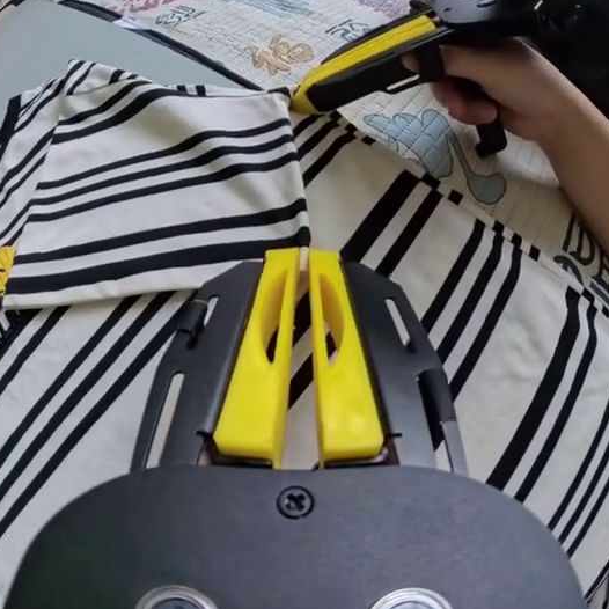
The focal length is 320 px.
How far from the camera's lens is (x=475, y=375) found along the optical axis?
0.615ft

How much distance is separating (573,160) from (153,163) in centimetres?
34.6

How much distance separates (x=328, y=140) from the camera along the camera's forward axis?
0.235 meters

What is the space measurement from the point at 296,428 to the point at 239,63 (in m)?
0.364

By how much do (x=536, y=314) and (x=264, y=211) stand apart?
0.206 metres

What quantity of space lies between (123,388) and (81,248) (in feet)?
0.370

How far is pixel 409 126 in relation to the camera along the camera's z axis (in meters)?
0.264

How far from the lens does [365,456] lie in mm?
67

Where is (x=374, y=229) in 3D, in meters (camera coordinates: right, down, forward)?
(0.048, -0.050, 0.215)

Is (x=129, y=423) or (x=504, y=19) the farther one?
(x=129, y=423)

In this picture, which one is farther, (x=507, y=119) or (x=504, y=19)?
(x=507, y=119)

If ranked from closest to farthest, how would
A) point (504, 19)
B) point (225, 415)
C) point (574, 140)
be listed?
point (225, 415)
point (504, 19)
point (574, 140)

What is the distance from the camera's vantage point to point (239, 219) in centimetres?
21.6

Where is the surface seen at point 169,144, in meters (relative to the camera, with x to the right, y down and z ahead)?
(-0.115, -0.131, 0.236)

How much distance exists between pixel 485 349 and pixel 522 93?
17.6 cm

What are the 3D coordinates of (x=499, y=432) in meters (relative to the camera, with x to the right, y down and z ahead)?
(0.120, 0.084, 0.177)

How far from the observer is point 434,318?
0.198 meters

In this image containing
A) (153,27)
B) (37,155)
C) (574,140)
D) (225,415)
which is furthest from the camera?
(153,27)

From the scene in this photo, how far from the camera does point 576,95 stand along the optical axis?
0.150m

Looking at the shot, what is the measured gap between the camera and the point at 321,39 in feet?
1.007

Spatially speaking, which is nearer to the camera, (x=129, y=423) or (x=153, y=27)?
(x=129, y=423)

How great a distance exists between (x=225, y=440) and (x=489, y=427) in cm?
17.8

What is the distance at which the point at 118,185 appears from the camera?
22.7 cm
